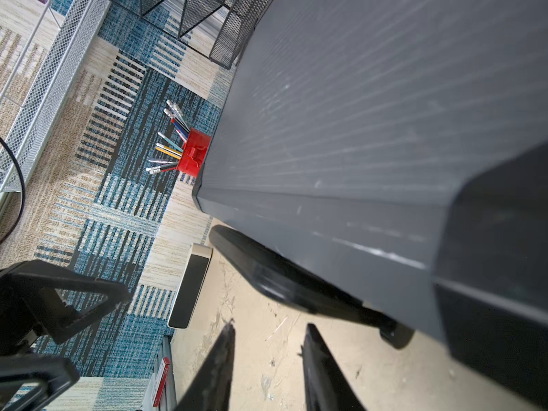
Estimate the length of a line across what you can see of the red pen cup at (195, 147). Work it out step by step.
Physical size ≈ 8.5 cm
Edge pixels: (186, 173), (201, 132)
Apparent size = √((201 - 186)² + (173 - 132)²) = 44 px
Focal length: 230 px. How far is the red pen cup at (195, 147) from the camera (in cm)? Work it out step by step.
Distance from the camera = focal length · physical size / apparent size = 230 · 8.5 / 44 = 44.4 cm
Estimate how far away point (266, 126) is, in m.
0.135
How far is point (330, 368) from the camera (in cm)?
6.9
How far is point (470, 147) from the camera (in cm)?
4.2
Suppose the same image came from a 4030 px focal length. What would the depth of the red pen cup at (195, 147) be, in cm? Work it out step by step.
Distance from the camera = focal length · physical size / apparent size = 4030 · 8.5 / 44 = 778.5 cm
